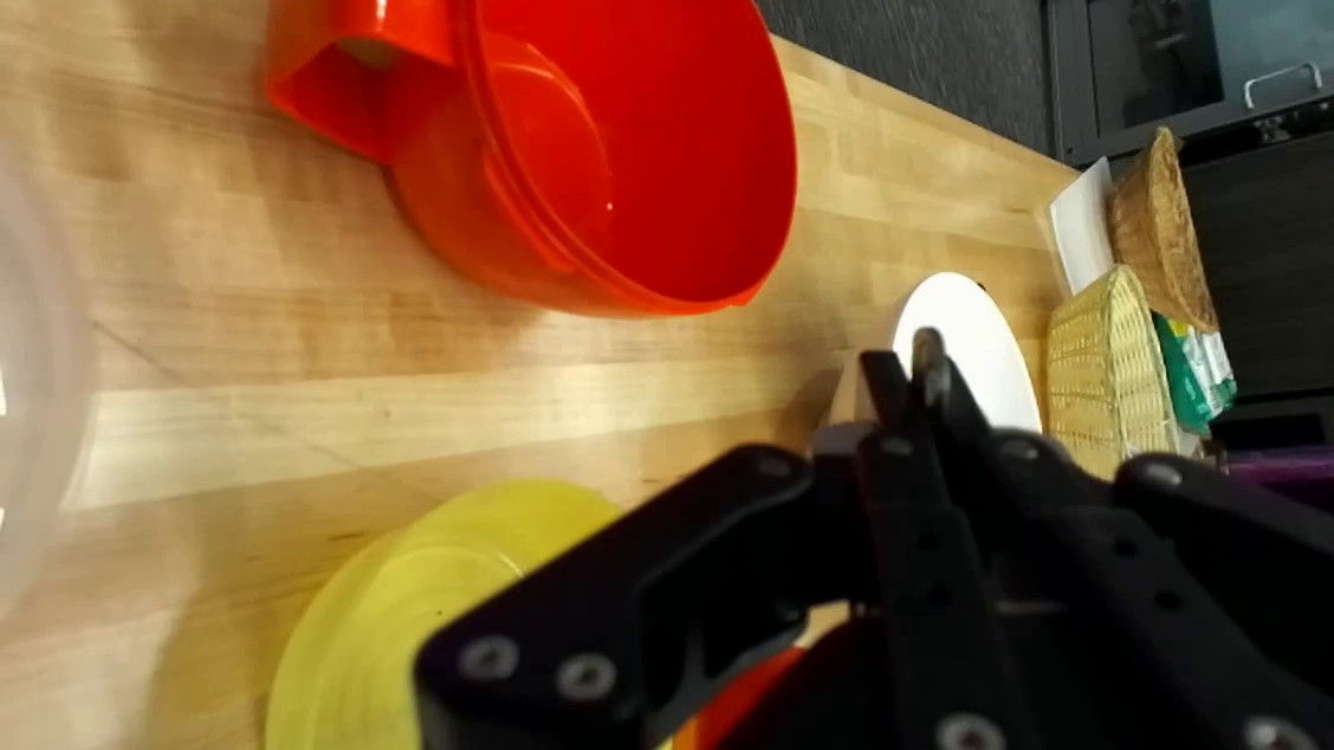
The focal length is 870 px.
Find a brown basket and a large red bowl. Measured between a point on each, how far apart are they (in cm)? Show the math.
Brown basket: pixel (1165, 241), depth ≈ 95.5 cm
Large red bowl: pixel (639, 112), depth ≈ 34.0 cm
Gap in the image plane ≈ 49.5 cm
Depth gap = 95.5 - 34.0 = 61.5 cm
Distance = √(gap in the image plane² + depth gap²) = √(49.5² + 61.5²) = 78.9 cm
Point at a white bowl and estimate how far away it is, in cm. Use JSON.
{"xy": [982, 354], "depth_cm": 47.3}
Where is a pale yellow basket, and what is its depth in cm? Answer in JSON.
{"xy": [1089, 360], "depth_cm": 67.7}
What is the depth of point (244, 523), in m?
0.224
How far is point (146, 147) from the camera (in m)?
0.221
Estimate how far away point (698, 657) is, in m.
0.107
